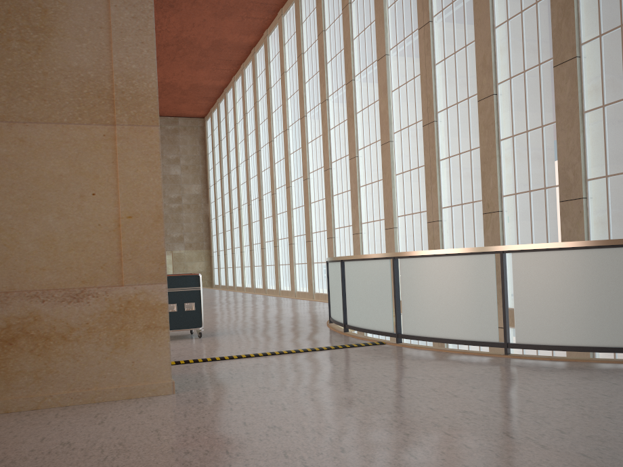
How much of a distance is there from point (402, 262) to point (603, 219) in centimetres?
631

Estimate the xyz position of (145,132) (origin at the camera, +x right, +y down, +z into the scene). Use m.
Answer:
(-2.16, -1.30, 7.87)

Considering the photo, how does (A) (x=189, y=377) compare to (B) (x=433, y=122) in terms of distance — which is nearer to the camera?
(A) (x=189, y=377)

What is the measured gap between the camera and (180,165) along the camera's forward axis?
6171cm

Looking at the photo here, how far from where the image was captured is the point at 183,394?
7.70 metres

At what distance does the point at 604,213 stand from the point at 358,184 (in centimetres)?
1402

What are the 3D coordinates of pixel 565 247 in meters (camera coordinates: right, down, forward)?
(3.78, 0.21, 8.96)

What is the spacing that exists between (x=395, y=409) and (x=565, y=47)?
1251cm

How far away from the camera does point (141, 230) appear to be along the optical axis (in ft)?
25.5

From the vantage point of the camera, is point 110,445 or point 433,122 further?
point 433,122

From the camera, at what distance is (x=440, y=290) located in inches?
413

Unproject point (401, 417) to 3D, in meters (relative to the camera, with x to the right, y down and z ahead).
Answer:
(0.92, 1.89, 6.07)

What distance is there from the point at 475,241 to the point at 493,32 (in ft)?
20.8

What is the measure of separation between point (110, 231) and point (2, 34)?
8.76 ft

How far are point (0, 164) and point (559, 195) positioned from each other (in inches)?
522

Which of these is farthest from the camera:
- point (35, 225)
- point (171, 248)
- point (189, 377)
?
point (171, 248)

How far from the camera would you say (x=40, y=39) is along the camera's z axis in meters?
7.55

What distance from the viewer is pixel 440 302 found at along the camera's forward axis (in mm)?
10502

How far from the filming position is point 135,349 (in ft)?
25.1

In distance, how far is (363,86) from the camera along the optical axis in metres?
27.1

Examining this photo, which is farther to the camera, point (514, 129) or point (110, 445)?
point (514, 129)

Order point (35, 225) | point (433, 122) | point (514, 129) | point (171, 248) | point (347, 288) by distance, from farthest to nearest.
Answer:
point (171, 248), point (433, 122), point (514, 129), point (347, 288), point (35, 225)

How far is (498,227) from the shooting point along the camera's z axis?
18053 millimetres
